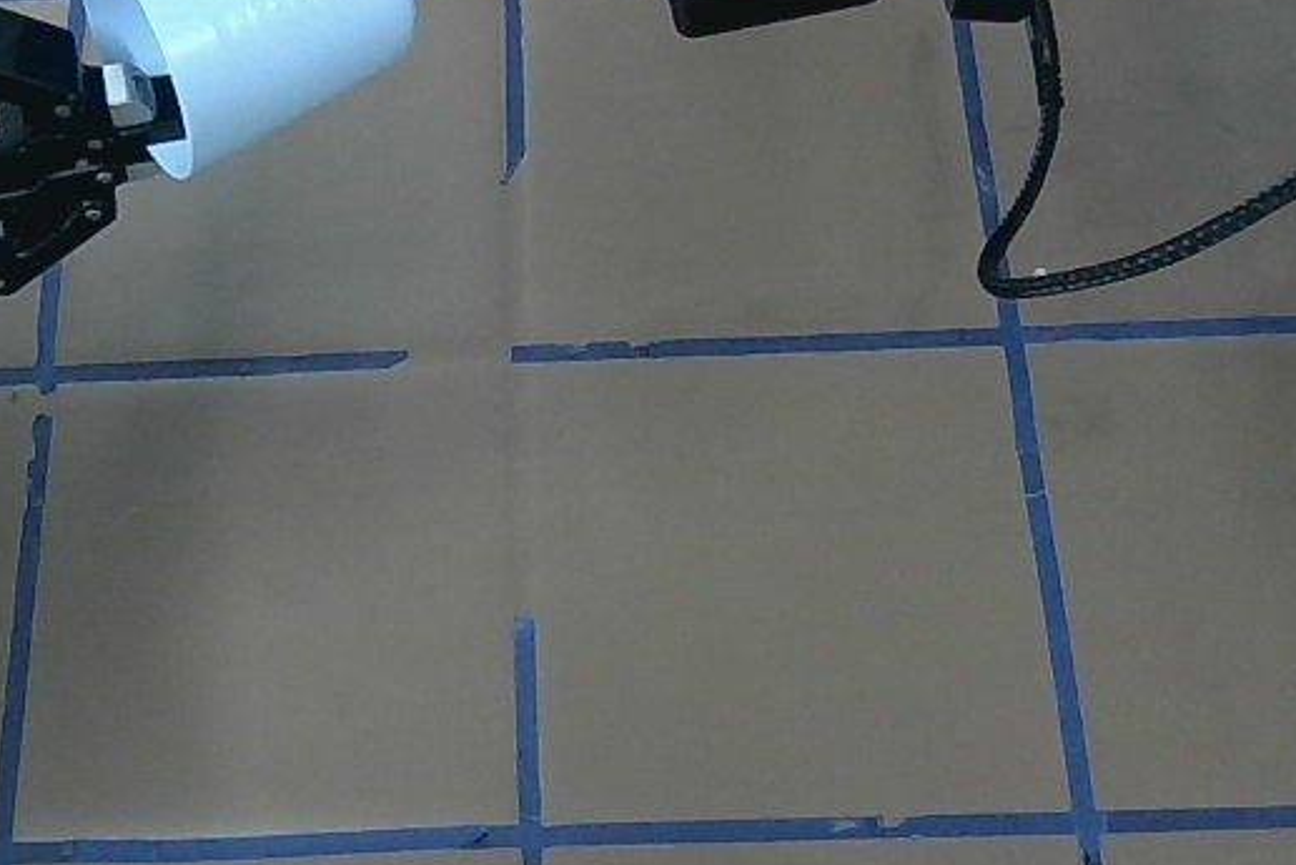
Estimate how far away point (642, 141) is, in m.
0.94
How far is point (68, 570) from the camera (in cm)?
84.7
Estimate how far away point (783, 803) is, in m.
0.79
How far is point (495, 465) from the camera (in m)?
0.86
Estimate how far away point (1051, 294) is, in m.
0.87
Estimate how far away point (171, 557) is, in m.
0.85
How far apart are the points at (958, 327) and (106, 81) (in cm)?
49.4
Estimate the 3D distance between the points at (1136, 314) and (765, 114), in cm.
21.6
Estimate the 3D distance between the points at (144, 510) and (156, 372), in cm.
7.5
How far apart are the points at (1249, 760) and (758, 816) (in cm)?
22.0
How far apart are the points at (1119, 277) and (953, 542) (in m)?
0.17
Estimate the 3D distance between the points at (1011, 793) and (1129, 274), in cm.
27.0
